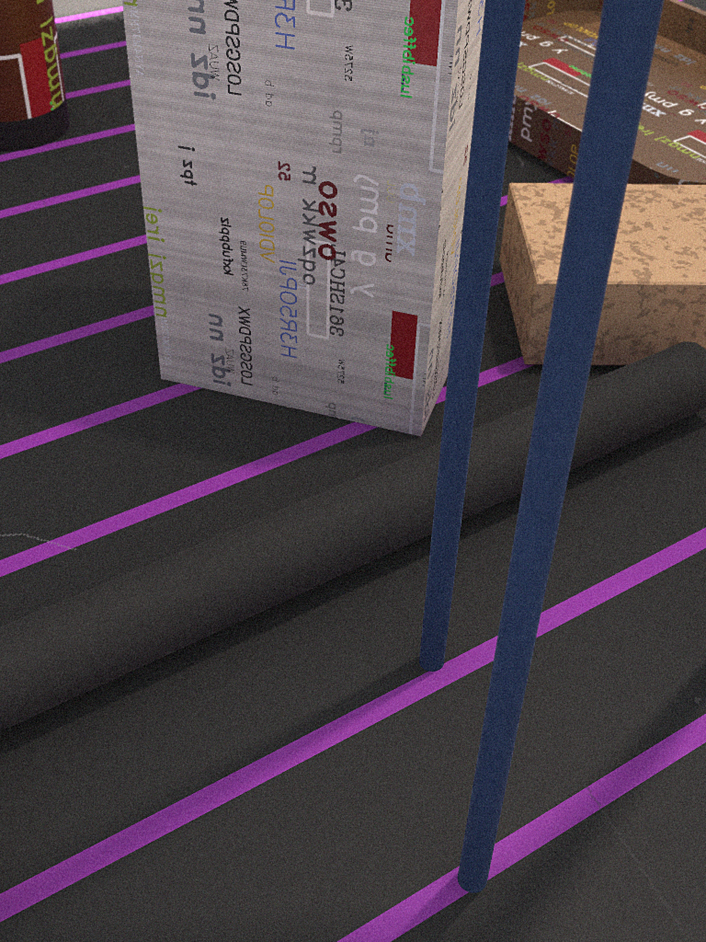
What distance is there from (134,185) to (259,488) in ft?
0.712

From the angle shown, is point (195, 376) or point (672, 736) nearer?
point (672, 736)

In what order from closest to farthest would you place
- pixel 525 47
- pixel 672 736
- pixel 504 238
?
pixel 672 736 → pixel 504 238 → pixel 525 47

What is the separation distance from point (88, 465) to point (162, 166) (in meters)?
0.099

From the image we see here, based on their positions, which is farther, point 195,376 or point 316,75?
point 195,376

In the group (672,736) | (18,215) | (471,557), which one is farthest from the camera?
(18,215)

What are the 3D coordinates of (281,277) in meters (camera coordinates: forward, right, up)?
(0.368, -0.023, 0.062)

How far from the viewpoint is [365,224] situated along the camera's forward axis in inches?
13.65

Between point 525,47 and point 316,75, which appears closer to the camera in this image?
point 316,75

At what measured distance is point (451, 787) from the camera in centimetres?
28.9

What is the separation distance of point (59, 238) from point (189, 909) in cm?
31.2

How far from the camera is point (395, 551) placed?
35.1 cm

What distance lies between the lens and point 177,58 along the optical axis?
331 millimetres

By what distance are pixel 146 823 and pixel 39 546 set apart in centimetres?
10.4

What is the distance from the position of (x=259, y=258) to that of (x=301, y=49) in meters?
0.071

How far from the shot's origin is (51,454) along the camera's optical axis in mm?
381

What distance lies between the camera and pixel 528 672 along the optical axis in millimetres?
216

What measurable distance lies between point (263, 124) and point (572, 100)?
308 mm

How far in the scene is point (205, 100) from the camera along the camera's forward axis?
1.106 feet

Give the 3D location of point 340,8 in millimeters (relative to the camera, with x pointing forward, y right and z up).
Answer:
(307, -3, 124)

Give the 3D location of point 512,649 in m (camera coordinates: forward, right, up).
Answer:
(0.210, 0.029, -0.033)

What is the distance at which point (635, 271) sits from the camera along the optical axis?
1.326ft

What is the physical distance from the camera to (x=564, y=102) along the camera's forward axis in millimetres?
592
